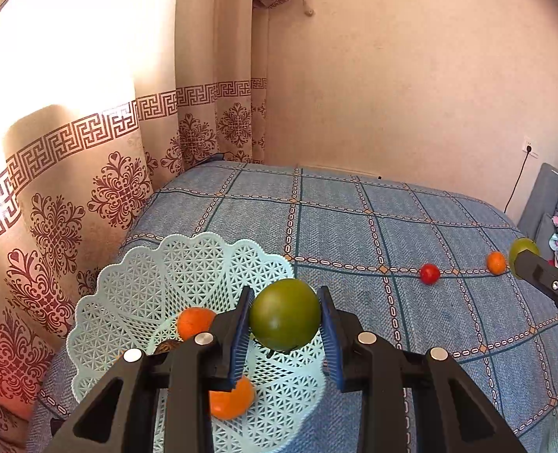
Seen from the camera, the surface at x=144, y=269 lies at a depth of 0.215m.
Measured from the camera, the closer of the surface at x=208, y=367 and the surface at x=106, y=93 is the surface at x=208, y=367.
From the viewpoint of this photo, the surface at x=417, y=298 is 0.251m away.
